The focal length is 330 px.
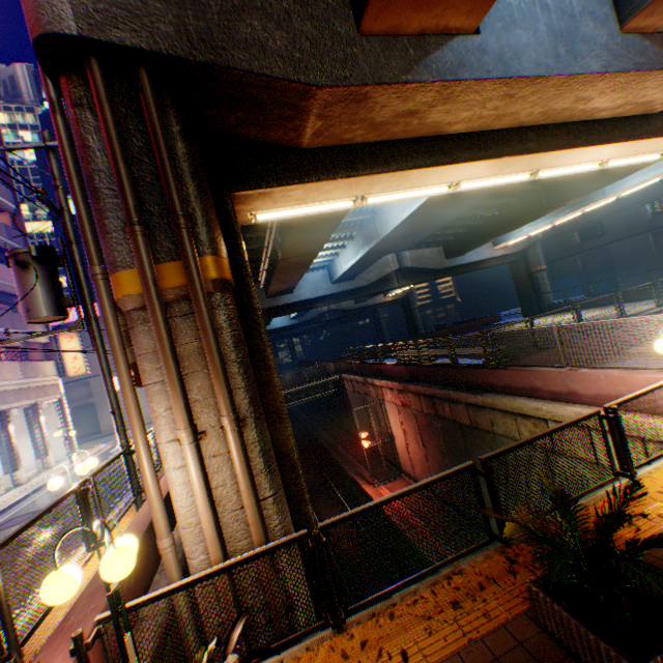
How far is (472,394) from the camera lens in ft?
39.8

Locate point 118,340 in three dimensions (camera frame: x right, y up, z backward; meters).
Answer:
(-3.04, -0.13, -4.73)

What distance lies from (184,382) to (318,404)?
41.1 meters

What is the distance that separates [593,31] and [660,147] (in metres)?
5.44

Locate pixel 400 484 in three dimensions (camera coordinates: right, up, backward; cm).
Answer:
(415, -921, -1998)

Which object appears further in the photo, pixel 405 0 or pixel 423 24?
pixel 423 24

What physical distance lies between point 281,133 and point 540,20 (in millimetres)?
4972

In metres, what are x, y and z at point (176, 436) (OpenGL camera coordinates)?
(-2.07, -1.40, -4.43)

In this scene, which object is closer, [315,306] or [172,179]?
[172,179]

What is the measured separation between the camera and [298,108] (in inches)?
198

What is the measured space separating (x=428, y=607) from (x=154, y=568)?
491 cm

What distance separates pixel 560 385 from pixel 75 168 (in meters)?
11.4

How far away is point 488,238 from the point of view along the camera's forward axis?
25797mm

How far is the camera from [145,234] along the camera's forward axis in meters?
4.21

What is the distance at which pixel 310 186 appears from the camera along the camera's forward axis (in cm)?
616

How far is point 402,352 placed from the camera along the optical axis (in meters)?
33.3

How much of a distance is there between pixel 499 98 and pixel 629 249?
40.5m

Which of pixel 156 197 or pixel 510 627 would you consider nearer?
pixel 510 627

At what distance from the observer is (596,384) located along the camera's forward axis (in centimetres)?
806

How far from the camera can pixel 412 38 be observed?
5.11 m

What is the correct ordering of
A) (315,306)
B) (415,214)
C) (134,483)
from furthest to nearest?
(315,306)
(415,214)
(134,483)

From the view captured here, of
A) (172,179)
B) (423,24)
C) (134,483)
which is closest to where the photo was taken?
(172,179)

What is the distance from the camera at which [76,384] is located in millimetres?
33031
